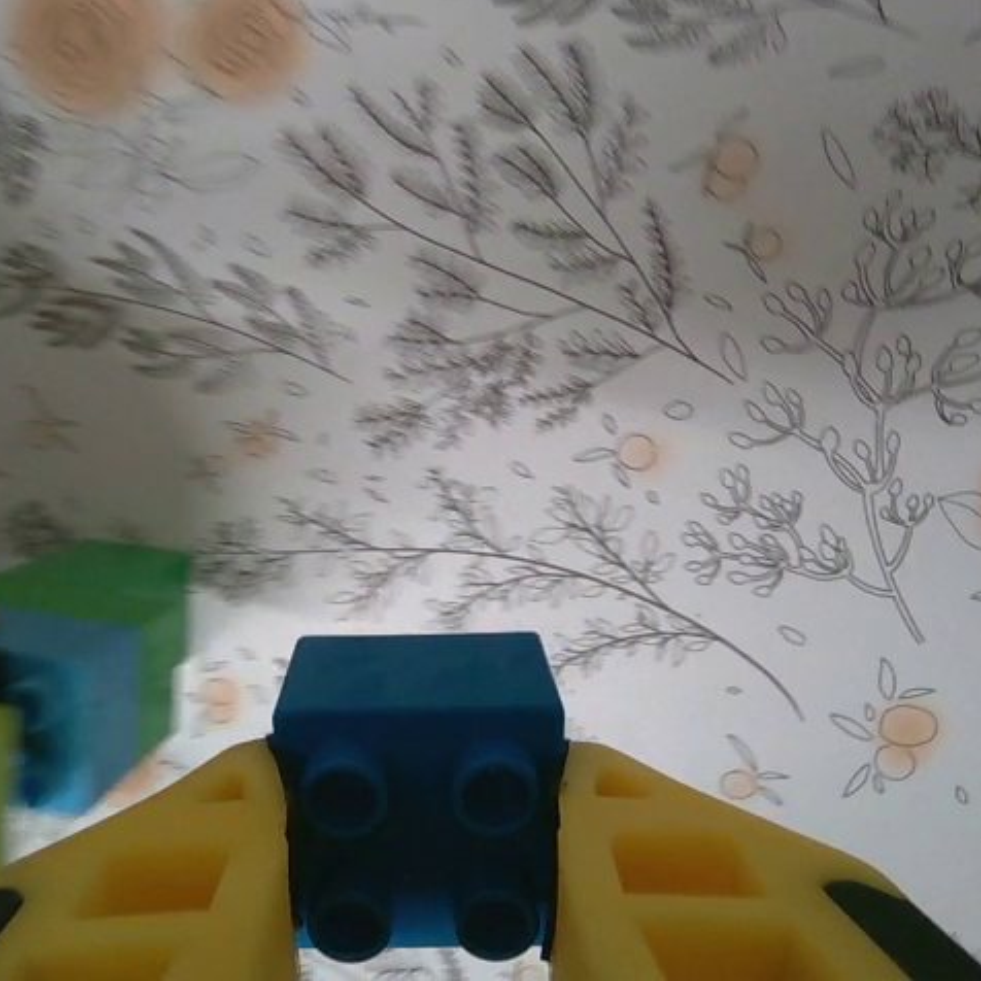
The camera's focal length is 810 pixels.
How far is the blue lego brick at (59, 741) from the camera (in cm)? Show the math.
True size ≈ 3.6 cm
Edge pixels: (58, 813), (62, 617)
Apparent size = √((62 - 58)² + (813 - 617)²) = 196 px
Distance from the camera = focal length × true size / apparent size = 810 × 3.6 / 196 = 14.9 cm
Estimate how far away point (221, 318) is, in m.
0.207
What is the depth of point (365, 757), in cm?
8.4
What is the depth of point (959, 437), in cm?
18.1
